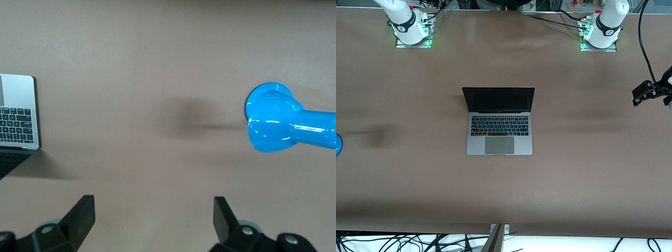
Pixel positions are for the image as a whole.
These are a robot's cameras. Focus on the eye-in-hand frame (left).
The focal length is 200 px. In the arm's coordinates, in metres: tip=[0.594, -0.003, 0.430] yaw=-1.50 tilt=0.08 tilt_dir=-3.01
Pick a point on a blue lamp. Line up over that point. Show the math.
Blue lamp: pixel (283, 123)
Going straight down, the gripper lands at: (163, 118)
Gap right in the image ≈ 0.204 m
Gap up in the image ≈ 0.029 m (as if seen from straight overhead; perspective puts the point's pixel below the landing spot)
Image right, in the arm's axes = (cos(yaw), sin(yaw)) = (cos(-1.50), sin(-1.50)) = (0.071, -0.997)
Image up, in the arm's axes = (-sin(yaw), cos(yaw)) = (0.997, 0.071)
Move = gap right × image right + gap up × image up = 0.204 × (0.071, -0.997) + 0.029 × (0.997, 0.071) = (0.043, -0.201) m
Goal = tip + move = (0.594, -0.003) + (0.043, -0.201) = (0.637, -0.204) m
Distance to move = √(0.043² + (-0.201)²) = 0.206 m
Lined up to begin with (within 0.02 m)? 0.206 ≥ 0.02, so no
